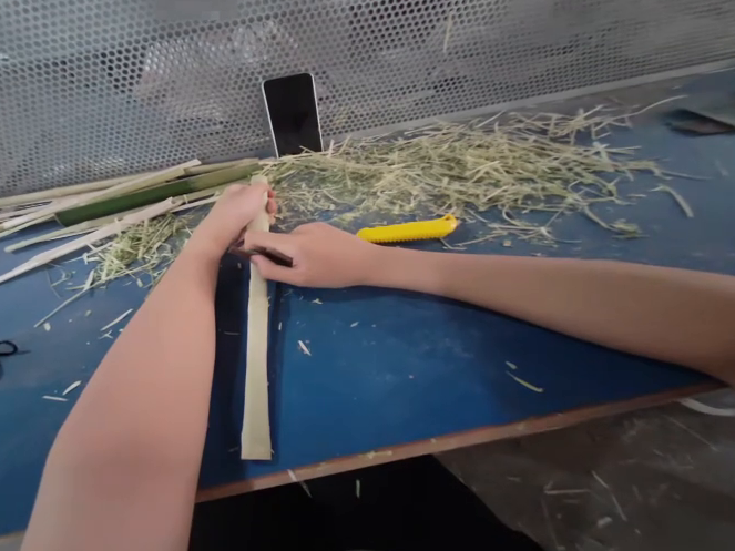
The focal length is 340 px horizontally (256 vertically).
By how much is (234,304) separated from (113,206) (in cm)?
31.6

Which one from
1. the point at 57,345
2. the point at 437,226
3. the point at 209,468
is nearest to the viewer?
the point at 209,468

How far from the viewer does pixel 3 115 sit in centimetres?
35.0

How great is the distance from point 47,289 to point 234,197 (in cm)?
28.5

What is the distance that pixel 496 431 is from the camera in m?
0.297

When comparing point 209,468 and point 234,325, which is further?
point 234,325

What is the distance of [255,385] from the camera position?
27.6 centimetres

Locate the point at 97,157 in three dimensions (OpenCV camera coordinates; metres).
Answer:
(-0.449, -0.270, 0.468)

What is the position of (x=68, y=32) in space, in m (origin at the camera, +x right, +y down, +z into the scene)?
(-0.360, -0.407, 0.319)

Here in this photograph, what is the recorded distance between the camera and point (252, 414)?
0.260 m

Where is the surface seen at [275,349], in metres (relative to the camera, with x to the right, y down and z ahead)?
(-0.085, 0.093, 0.317)

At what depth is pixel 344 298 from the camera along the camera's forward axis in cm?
36.8

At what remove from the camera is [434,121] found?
704 mm

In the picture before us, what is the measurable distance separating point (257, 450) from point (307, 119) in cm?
59.0

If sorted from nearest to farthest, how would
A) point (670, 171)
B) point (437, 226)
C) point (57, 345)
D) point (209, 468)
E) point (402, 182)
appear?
point (209, 468)
point (57, 345)
point (437, 226)
point (402, 182)
point (670, 171)

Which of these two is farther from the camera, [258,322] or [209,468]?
[258,322]

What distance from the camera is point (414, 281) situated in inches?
14.07

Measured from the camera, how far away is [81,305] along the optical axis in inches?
12.70

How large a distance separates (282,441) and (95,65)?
2.066ft

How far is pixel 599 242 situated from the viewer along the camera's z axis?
1.544 feet

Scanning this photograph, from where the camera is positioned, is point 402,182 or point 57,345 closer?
point 57,345

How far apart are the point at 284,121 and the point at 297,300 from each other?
40.9cm

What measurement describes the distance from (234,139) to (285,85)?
0.132m
